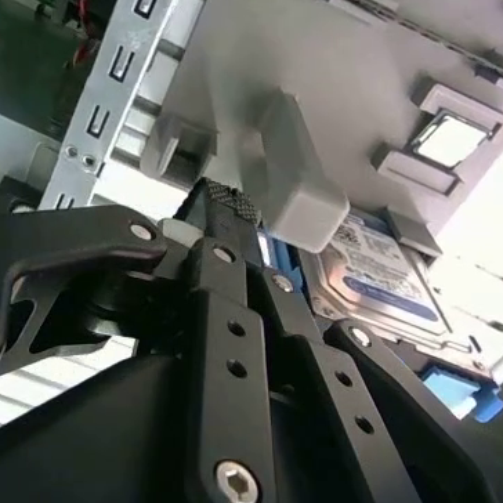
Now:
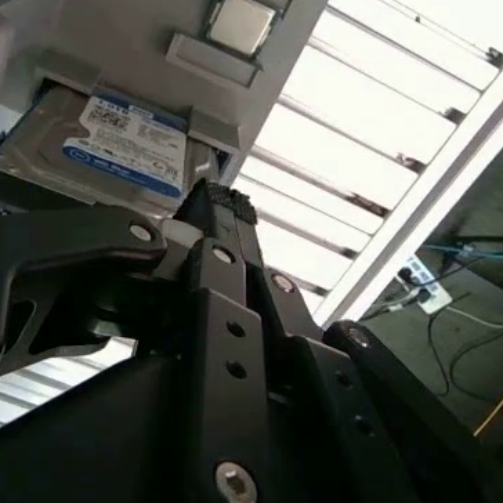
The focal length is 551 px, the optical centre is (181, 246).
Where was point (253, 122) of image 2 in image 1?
[441, 219]
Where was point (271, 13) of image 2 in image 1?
[482, 135]
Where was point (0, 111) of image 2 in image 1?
hidden
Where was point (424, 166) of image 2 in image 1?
out of view
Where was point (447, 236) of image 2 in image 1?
hidden
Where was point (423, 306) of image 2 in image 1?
hidden
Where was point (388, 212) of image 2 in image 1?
out of view
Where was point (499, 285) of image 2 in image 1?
out of view
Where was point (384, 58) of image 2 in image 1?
out of view
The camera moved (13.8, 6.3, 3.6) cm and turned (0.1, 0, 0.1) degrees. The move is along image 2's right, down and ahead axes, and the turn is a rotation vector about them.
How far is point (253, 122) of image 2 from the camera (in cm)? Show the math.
In image 1: (441, 219)
Lens distortion: small
Without the rotation = (441, 219) rotated by (-0.1, 0, -0.1) degrees = (441, 220)
Parallax in x = 441 - 253 = 188 px
Pixels from centre = 441 - 181 = 260 px
Depth = (focal length * move right - pixels from centre * move ahead) / parallax = (551 * 13.8 - 260 * 3.6) / 188 = (7603.8 - 936) / 188 = 6667.8 / 188 = 35.5 cm
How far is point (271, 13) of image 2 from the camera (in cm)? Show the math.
In image 1: (482, 135)
Lens distortion: small
Without the rotation = (482, 135) rotated by (-0.1, 0, -0.1) degrees = (482, 135)
Parallax in x = 482 - 271 = 211 px
Pixels from centre = 482 - 181 = 301 px
Depth = (focal length * move right - pixels from centre * move ahead) / parallax = (551 * 13.8 - 301 * 3.6) / 211 = (7603.8 - 1083.6) / 211 = 6520.2 / 211 = 30.9 cm
